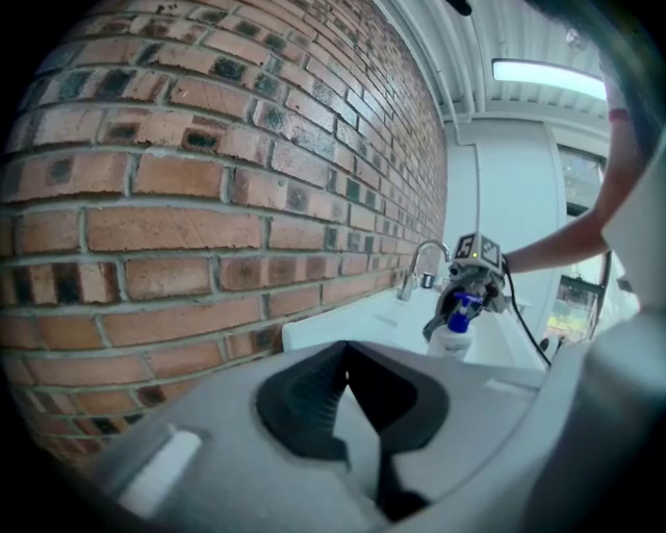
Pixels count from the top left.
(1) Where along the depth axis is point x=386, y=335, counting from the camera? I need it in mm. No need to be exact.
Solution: 377
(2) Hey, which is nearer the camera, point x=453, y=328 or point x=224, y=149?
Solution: point x=224, y=149
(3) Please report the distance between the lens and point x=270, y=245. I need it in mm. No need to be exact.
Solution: 233
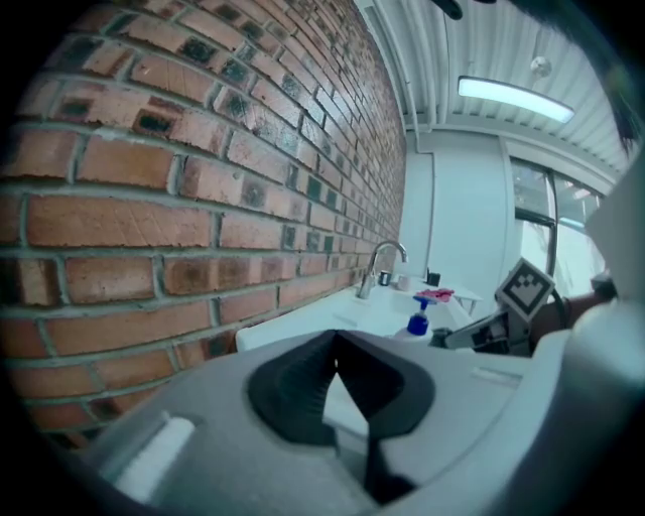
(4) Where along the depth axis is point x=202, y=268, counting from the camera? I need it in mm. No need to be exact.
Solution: 169
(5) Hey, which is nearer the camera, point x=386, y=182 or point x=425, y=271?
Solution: point x=386, y=182
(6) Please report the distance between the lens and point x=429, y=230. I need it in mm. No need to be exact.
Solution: 1549
